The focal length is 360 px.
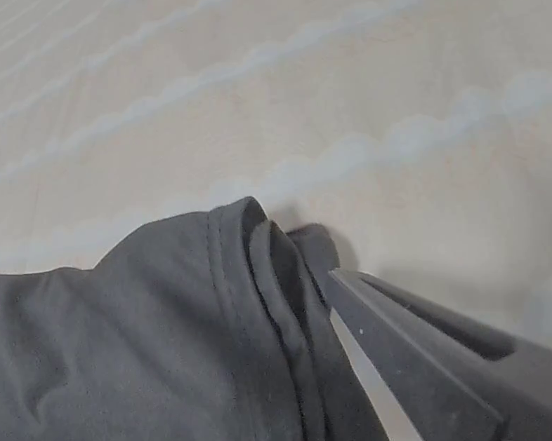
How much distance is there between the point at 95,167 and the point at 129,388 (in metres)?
0.13

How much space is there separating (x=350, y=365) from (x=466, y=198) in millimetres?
70

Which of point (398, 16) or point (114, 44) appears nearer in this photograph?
point (398, 16)

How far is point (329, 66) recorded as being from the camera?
0.17 meters

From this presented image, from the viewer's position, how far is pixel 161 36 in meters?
0.23

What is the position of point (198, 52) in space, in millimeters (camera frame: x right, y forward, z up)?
(-45, 208, 104)

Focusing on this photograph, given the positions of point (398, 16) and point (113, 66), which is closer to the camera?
point (398, 16)

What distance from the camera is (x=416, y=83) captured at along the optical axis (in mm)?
156

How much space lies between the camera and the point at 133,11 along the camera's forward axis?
0.26 meters

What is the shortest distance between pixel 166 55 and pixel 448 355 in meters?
0.22

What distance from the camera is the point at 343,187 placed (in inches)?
6.06

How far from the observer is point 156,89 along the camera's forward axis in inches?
8.26

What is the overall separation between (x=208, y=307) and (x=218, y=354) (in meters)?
0.02

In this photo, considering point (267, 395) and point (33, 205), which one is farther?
point (33, 205)

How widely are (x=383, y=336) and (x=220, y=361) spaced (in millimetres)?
63

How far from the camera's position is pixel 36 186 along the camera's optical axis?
0.22 metres

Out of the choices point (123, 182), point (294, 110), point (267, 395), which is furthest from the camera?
point (123, 182)

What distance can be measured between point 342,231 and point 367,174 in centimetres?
2.4

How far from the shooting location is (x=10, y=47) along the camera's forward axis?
33.9 cm

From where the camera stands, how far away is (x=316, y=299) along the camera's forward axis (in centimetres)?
13.2

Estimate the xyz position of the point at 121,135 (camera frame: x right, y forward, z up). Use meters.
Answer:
(-0.094, 0.207, 0.050)

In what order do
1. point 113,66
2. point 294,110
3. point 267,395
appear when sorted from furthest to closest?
point 113,66, point 294,110, point 267,395

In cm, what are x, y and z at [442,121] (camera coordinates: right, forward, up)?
(6.9, 14.7, 3.6)
